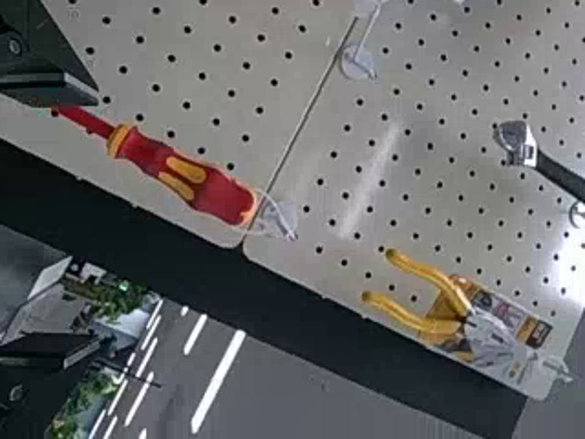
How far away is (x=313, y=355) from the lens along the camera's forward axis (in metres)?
0.42

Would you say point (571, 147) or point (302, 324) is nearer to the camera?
point (302, 324)

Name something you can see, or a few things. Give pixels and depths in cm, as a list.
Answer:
- white hook (280, 220): 36.7 cm
- screwdriver (225, 194): 25.2 cm
- pliers (468, 321): 35.8 cm
- red shaft (83, 117): 23.6 cm
- wrench (565, 172): 39.8 cm

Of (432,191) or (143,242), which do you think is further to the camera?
(432,191)

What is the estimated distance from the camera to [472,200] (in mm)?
428

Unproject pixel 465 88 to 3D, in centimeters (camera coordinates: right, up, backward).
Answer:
(18.0, 13.7, -42.0)

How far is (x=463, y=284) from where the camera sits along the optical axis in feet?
1.24

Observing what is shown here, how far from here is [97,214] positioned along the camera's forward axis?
1.189 ft

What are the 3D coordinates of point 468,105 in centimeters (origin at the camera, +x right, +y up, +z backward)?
(18.4, 12.0, -42.2)

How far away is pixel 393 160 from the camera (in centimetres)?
40.1

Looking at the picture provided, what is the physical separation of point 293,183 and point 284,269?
0.08 metres

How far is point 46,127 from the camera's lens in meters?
0.31

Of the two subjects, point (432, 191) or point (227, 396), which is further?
point (227, 396)

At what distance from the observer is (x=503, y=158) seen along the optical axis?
0.44 meters

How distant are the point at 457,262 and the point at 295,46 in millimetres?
277

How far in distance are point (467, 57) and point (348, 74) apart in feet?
0.45

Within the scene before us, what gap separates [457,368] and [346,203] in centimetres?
25.0

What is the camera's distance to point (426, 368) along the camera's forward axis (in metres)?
0.46
